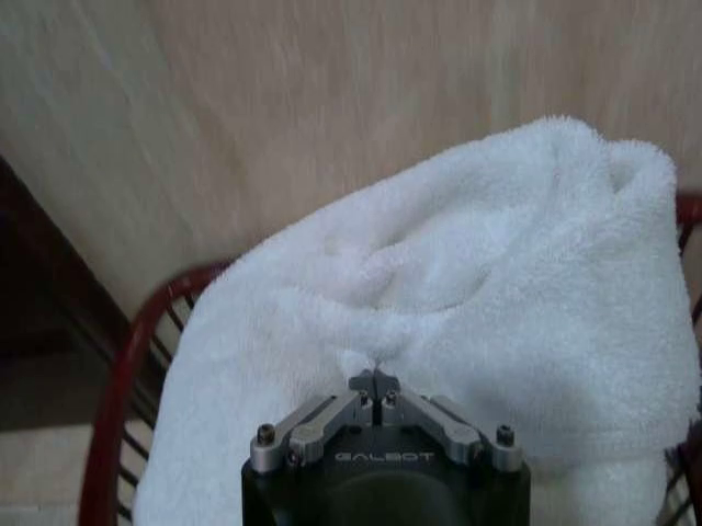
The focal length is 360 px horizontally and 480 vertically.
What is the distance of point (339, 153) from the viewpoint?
0.779 ft

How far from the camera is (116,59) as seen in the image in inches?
8.52

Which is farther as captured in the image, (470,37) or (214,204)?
(214,204)

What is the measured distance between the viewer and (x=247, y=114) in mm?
230

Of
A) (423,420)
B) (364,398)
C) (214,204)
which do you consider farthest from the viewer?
(214,204)

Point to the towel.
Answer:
(439,296)

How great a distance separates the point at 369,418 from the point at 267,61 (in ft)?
0.542

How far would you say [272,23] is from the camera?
0.202 meters

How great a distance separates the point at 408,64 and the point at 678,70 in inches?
5.99

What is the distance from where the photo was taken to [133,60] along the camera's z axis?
0.708ft

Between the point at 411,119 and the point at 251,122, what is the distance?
0.105 m

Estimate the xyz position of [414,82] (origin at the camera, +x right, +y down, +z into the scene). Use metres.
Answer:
(0.035, -0.083, 0.213)

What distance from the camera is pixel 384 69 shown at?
0.690 feet

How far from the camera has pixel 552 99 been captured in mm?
213

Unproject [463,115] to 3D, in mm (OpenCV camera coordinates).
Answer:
(66, -71, 220)

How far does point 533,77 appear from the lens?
20.8 cm

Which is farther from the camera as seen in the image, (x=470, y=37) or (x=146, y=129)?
(x=146, y=129)

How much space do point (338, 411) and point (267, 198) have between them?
5.77 inches
